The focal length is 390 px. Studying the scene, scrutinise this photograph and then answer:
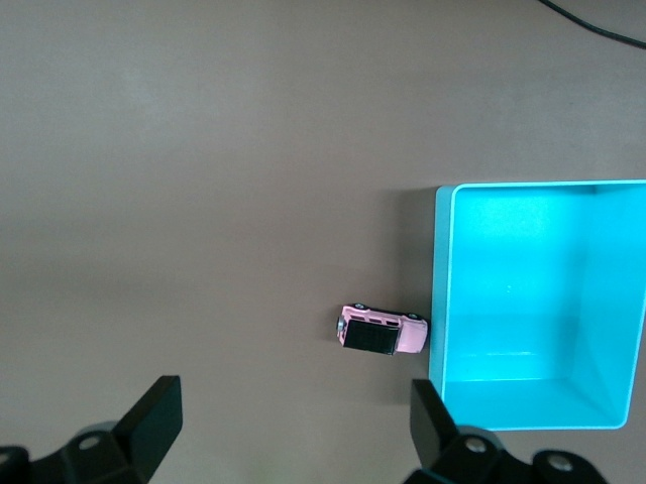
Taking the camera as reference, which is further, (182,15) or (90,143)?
(90,143)

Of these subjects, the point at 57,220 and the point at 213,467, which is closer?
the point at 57,220

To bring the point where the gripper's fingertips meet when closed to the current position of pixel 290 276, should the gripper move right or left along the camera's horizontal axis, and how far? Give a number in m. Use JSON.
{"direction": "left", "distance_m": 0.039}

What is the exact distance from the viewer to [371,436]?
615 mm

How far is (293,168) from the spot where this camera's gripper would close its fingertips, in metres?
0.396

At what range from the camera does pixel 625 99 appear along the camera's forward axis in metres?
0.507

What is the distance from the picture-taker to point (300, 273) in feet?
1.826

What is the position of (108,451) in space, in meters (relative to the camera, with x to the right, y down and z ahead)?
(-0.058, 0.055, 0.103)

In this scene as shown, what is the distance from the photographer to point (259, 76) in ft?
1.634

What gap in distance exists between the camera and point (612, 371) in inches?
20.15

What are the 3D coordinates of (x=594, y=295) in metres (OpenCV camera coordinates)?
(0.376, 0.073, 0.541)

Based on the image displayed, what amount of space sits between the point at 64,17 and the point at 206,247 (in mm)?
334

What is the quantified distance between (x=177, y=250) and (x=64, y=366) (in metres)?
0.260

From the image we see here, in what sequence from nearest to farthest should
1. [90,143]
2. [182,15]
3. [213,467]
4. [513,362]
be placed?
[182,15] < [90,143] < [513,362] < [213,467]

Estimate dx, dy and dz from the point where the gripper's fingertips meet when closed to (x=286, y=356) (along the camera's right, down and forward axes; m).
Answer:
(-0.048, 0.109, 0.420)

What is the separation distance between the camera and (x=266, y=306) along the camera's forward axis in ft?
1.858

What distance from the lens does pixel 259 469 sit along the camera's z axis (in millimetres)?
626

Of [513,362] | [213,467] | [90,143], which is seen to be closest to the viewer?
[90,143]

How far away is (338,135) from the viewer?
0.515 metres

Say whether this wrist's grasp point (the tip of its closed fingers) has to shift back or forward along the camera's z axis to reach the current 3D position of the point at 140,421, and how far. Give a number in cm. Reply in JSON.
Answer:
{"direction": "back", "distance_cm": 4.7}

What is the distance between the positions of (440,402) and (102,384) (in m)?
0.621

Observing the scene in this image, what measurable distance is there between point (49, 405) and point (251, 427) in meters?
0.313

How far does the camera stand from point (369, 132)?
514mm

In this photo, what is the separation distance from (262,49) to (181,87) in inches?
4.56

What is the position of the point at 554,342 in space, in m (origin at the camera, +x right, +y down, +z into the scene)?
(0.342, 0.148, 0.579)

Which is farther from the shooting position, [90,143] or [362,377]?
[362,377]

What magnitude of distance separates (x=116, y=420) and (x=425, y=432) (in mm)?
631
